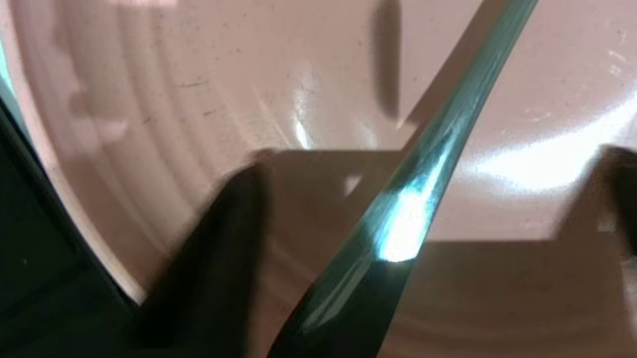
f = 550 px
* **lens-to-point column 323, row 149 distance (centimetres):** 12
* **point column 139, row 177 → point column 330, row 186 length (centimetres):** 4
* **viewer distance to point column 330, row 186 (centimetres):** 12
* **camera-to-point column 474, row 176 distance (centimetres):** 12
